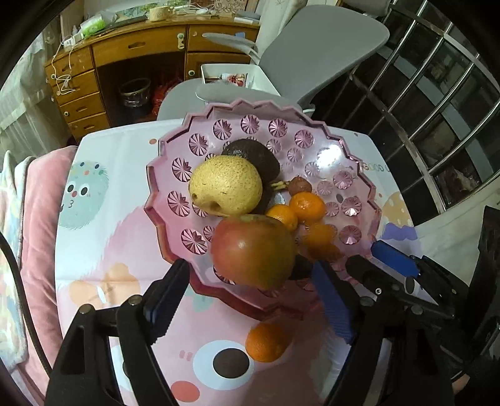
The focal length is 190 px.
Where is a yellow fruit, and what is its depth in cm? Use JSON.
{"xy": [224, 185], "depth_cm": 16.4}
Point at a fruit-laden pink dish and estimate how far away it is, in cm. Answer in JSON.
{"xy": [306, 150], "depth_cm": 27.3}
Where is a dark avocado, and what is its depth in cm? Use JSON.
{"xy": [250, 150], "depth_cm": 21.5}
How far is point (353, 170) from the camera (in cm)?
24.3
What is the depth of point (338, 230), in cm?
22.9
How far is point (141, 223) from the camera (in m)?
0.21
